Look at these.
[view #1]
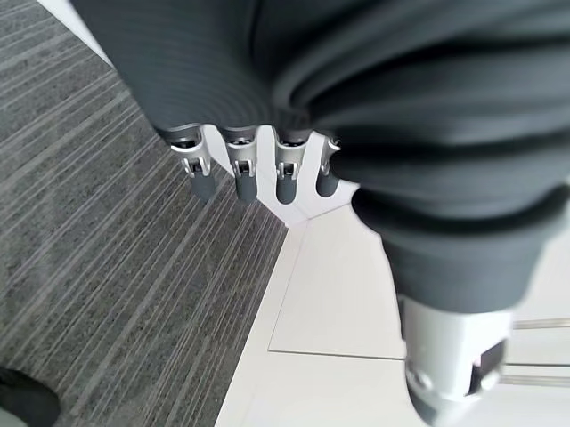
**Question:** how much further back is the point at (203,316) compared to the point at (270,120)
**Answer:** Approximately 557 millimetres.

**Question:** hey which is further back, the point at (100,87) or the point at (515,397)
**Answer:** It would be the point at (100,87).

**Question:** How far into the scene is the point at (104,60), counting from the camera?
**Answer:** Depth: 624 millimetres.

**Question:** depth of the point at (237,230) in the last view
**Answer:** 757 millimetres or so.

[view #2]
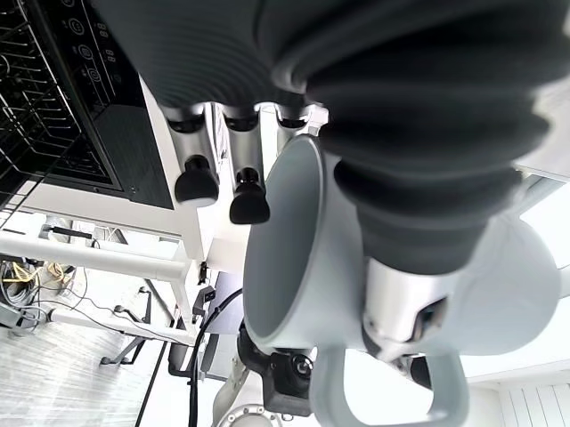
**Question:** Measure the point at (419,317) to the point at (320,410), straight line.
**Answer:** Estimated: 54 millimetres.

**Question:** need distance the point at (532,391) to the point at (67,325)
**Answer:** Around 2540 millimetres.

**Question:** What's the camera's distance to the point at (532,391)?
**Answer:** Roughly 1591 millimetres from the viewpoint.

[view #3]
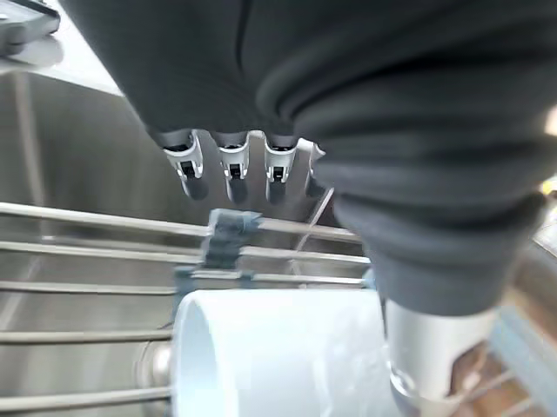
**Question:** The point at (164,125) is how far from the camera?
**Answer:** It's roughly 95 millimetres from the lens.

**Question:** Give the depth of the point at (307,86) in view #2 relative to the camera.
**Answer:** Close to 64 millimetres.

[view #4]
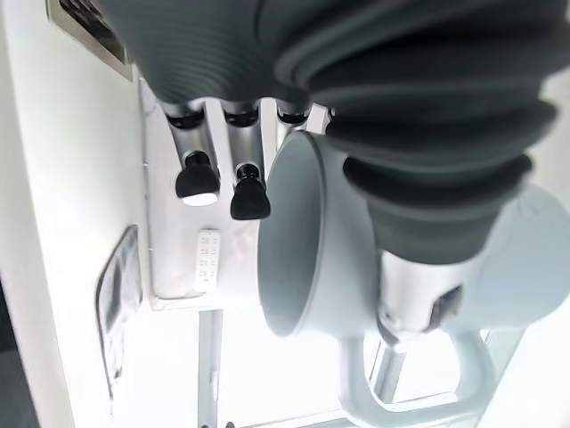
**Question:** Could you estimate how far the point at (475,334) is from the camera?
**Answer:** About 115 millimetres from the camera.

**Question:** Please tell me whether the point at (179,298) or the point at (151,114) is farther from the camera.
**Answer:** The point at (179,298) is the farther one.

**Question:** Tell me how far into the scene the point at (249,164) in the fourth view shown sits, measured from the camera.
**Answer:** 131 millimetres or so.

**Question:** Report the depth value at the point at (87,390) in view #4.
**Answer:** About 392 millimetres.

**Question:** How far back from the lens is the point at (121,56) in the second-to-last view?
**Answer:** Somewhere near 64 millimetres.

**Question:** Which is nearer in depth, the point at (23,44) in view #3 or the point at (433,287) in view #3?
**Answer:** The point at (433,287) in view #3 is the nearer one.

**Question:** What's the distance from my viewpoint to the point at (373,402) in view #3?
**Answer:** Around 119 millimetres.

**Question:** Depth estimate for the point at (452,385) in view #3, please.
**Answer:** 83 millimetres or so.

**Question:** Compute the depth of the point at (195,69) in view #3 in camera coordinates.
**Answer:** Its depth is about 67 millimetres.

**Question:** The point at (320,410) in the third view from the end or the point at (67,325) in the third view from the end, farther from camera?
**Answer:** Looks like the point at (67,325) in the third view from the end.

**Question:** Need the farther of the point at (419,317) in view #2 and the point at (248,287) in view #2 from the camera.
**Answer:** The point at (248,287) in view #2 sits farther back.

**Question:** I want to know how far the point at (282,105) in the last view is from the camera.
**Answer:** Maybe 130 millimetres.

